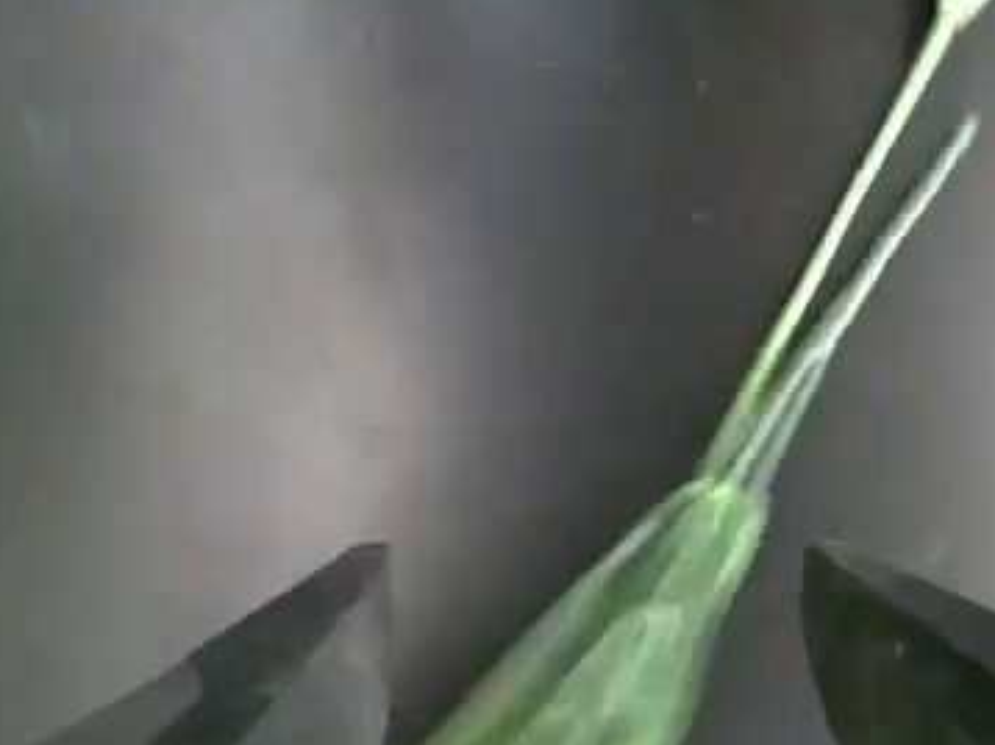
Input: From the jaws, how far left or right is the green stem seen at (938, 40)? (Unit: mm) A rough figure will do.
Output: 101 millimetres right
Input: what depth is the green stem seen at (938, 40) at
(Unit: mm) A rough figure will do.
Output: approx. 247 millimetres
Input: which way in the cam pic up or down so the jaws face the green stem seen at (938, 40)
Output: up
